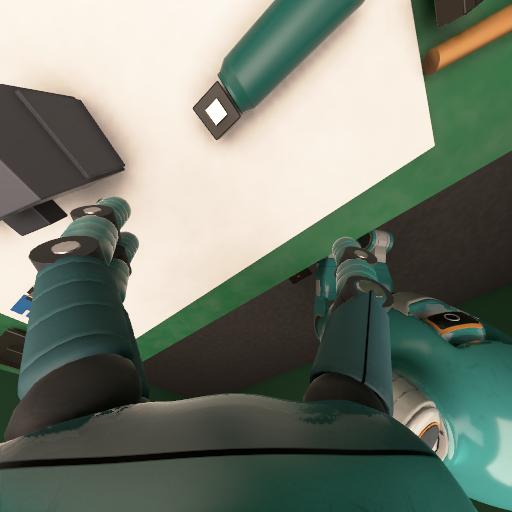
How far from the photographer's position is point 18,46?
233 mm

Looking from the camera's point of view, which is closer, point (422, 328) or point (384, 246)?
point (422, 328)

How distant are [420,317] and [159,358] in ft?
7.654

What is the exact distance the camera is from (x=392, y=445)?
3.1cm

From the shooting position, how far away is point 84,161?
238mm

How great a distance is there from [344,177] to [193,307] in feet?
1.564

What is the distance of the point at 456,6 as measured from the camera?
0.667ft

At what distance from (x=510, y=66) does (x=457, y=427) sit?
1.729ft

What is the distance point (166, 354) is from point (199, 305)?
189.6cm

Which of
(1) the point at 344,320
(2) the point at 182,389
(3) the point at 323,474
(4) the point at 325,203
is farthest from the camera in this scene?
(2) the point at 182,389

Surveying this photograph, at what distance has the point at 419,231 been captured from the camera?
128.9 centimetres

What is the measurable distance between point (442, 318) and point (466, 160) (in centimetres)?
31.3

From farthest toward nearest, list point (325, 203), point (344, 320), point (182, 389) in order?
point (182, 389), point (325, 203), point (344, 320)

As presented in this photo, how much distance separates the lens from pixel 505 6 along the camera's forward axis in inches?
9.42

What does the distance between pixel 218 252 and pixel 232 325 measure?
1509mm

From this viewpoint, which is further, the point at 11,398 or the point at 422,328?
the point at 11,398

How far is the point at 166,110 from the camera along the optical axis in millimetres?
275

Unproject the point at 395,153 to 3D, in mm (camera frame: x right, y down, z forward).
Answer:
(239, -176, 323)

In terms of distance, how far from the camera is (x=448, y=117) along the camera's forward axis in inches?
11.94

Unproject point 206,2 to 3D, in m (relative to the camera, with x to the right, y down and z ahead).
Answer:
(-0.058, -0.298, 0.221)

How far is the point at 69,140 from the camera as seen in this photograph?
22.7cm

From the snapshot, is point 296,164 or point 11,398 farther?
point 11,398

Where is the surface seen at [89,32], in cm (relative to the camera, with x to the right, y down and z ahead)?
(-20.3, -27.3, 22.9)
